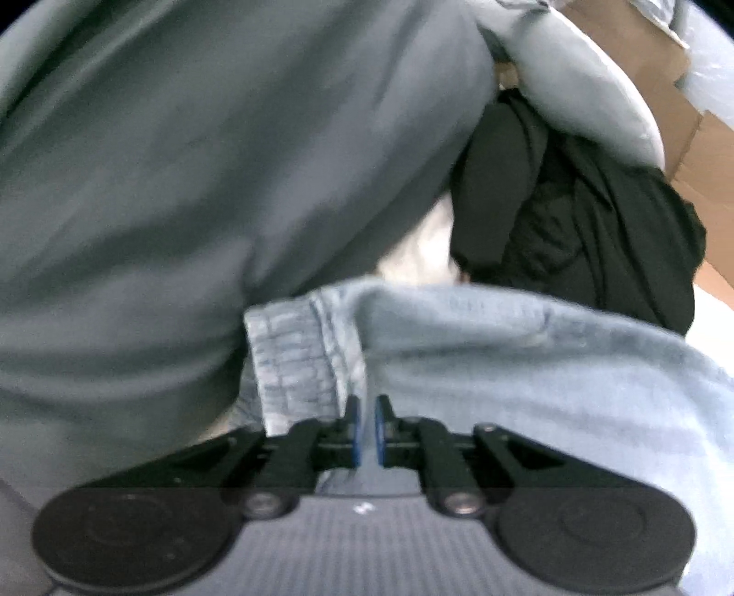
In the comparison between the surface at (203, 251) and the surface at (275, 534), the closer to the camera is the surface at (275, 534).
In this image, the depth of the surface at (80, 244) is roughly 101mm.
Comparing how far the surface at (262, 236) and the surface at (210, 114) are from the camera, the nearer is the surface at (210, 114).
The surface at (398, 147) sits 182mm from the camera.
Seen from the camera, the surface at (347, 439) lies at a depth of 99mm.
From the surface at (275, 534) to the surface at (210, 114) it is 147mm.
